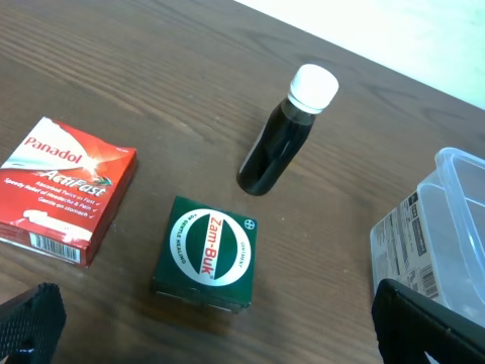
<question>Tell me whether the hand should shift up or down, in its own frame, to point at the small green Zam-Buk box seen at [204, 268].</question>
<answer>In the gripper's own frame, the vertical direction toward the small green Zam-Buk box seen at [204, 268] is down.</answer>
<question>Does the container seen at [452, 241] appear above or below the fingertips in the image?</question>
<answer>The container seen at [452, 241] appears above the fingertips in the image.</answer>
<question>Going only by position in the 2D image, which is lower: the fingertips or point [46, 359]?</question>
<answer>In the 2D image, point [46, 359] appears lower than the fingertips.</answer>
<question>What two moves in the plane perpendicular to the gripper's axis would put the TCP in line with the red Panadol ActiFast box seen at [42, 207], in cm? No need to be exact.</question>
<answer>The gripper should go 10 centimetres to the left and 3 centimetres down.</answer>
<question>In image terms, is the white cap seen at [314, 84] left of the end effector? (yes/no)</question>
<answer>no</answer>
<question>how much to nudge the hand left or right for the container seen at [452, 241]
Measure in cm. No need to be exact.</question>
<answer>Looks like 16 centimetres to the right.</answer>
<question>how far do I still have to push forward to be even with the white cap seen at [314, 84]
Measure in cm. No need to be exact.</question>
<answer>Around 15 centimetres to go.</answer>
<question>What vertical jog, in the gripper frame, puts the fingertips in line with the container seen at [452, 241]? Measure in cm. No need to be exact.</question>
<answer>For the arm to point straight at the container seen at [452, 241], its up/down shift in the gripper's frame is 6 centimetres down.</answer>
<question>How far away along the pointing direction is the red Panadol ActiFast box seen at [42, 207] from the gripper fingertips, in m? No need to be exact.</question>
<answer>0.10 metres in the pointing direction.</answer>
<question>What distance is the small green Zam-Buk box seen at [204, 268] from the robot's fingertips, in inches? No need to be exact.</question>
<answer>4 inches, roughly.</answer>
